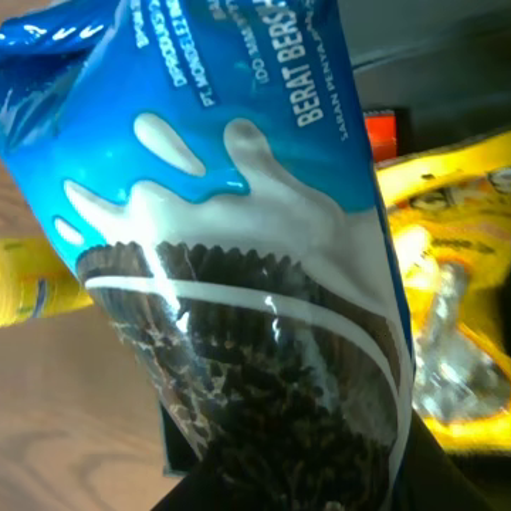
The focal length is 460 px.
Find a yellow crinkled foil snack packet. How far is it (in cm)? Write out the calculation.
Pixel: (464, 192)
Opposite edges: (465, 144), (488, 451)
Size in pixels = sqrt((488 - 465)^2 + (451 - 144)^2) = 308 px
Physical size: about 13.8 cm
Depth = focal length * physical size / size in pixels = 460 * 13.8 / 308 = 20.6 cm
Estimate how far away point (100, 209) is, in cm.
6.0
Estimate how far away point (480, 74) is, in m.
0.223
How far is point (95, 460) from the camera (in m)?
0.383
